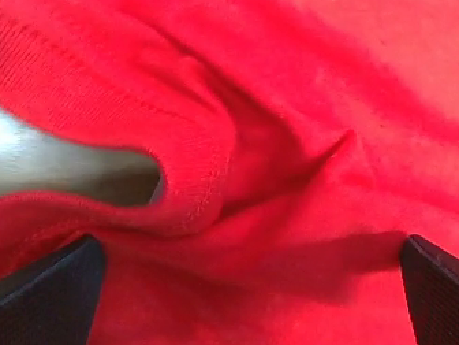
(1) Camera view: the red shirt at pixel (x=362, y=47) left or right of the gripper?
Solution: Right, as far as I can tell.
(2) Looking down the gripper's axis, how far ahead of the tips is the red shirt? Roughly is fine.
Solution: 5 cm.
